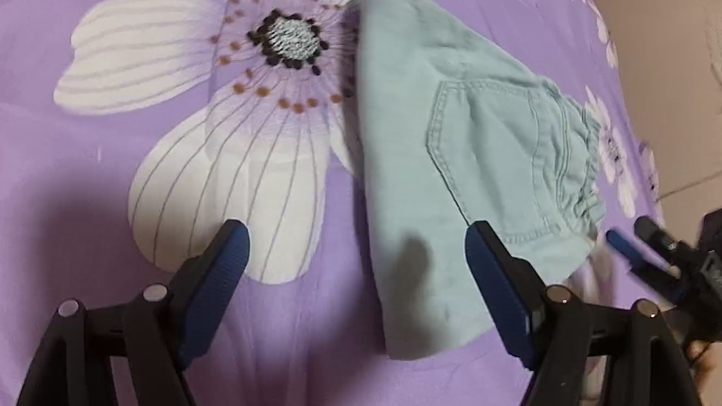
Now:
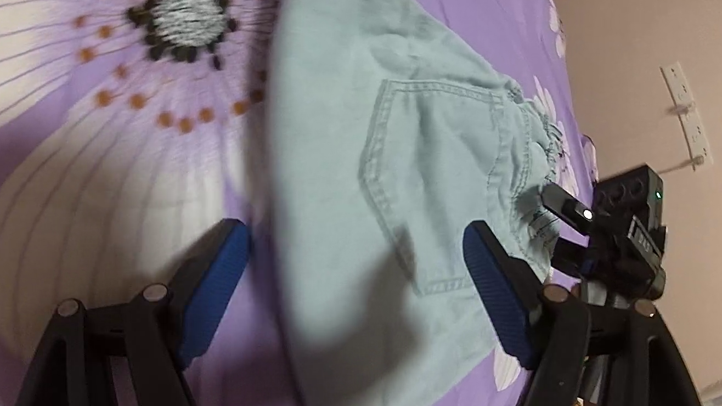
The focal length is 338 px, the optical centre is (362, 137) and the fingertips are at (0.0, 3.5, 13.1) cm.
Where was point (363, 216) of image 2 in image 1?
[430, 172]
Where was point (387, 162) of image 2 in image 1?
[445, 136]
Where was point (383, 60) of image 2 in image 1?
[439, 66]
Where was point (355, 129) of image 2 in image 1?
[420, 113]
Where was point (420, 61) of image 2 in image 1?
[468, 66]
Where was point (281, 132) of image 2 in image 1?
[370, 111]
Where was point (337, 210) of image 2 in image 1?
[410, 166]
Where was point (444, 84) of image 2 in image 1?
[488, 83]
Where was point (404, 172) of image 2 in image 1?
[459, 146]
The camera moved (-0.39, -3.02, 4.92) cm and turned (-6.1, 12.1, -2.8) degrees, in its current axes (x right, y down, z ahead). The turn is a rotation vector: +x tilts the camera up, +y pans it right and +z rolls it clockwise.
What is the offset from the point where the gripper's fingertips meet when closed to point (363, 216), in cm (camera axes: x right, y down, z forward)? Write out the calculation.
In image 1: (430, 172)
Lens distortion: small
Without the rotation = (430, 172) rotated by (6.1, -12.1, 2.8) degrees = (357, 137)
Shift in y = 137 - 216 = -79 px
Pixels from centre = 137 - 137 = 0 px
Depth = (focal length * move down - pixels from centre * move ahead) / shift = (338 * (-3.02) - 0 * 4.92) / (-79) = (-1020.76 - 0) / (-79) = -1020.76 / (-79) = 12.9 cm
Right of the camera = (x - centre x) * depth / focal length = (363 - 362) * 12.9 / 338 = 0.0 cm
Down from the camera = (y - centre y) * depth / focal length = (216 - 137) * 12.9 / 338 = 3.0 cm
From the fingertips = (right, down, depth) - fingertips = (0.0, 3.0, 12.9) - (0.0, 3.5, 13.1) = (0.0, -0.5, -0.2) cm
Between the fingers? yes
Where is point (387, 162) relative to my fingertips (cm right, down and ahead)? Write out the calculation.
In image 1: (445, 136)
Lens distortion: small
Without the rotation = (445, 136) rotated by (6.1, -12.1, 2.8) degrees = (373, 103)
Shift in y = 103 - 162 = -59 px
Pixels from centre = 103 - 137 = -34 px
Depth = (focal length * move down - pixels from centre * move ahead) / shift = (338 * (-3.02) - (-34) * 4.92) / (-59) = (-1020.76 - (-167.28)) / (-59) = -853.48 / (-59) = 14.5 cm
Right of the camera = (x - centre x) * depth / focal length = (387 - 362) * 14.5 / 338 = 1.1 cm
Down from the camera = (y - centre y) * depth / focal length = (162 - 137) * 14.5 / 338 = 1.1 cm
From the fingertips = (right, down, depth) - fingertips = (1.1, 1.1, 14.5) - (0.0, 3.5, 13.1) = (1.1, -2.4, 1.4) cm
Between the fingers? no
